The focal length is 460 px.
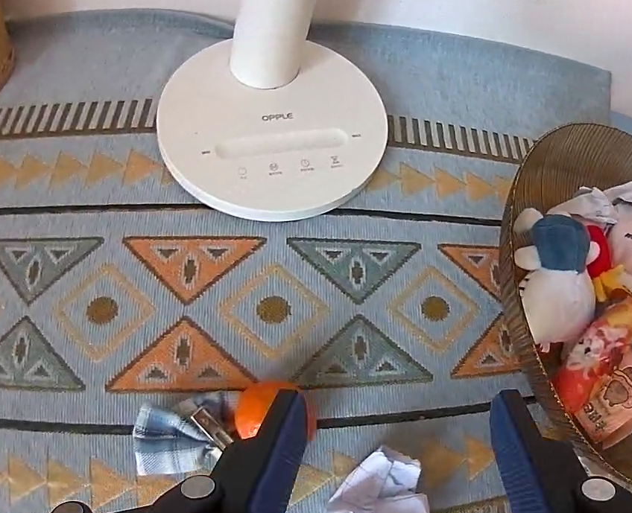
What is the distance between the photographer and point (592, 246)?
0.797 feet

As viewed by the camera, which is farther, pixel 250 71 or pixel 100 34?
pixel 100 34

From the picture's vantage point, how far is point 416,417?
0.811ft

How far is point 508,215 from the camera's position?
22.7 centimetres

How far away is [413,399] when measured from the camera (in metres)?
0.25

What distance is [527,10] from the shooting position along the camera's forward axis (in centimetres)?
31.7

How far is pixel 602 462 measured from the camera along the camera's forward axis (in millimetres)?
188

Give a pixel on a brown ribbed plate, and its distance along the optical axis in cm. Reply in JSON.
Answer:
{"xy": [557, 173], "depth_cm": 27.8}

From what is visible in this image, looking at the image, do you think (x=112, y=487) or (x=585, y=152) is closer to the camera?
(x=112, y=487)

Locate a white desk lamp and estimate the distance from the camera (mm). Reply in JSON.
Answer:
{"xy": [272, 157], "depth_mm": 280}

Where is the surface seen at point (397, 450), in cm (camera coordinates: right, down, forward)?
(4.3, 10.8, 23.7)

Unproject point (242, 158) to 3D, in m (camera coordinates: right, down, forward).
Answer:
(-0.046, -0.060, 0.275)

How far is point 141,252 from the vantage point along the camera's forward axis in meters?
0.26

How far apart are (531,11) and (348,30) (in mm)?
157

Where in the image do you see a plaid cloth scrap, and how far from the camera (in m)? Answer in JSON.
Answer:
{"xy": [173, 435], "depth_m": 0.209}

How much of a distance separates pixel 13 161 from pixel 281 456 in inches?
11.22

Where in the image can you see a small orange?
(260,407)

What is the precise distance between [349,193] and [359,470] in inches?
6.36

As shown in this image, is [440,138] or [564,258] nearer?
[564,258]

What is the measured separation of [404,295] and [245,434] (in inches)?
5.07

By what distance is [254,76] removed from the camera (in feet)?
0.96
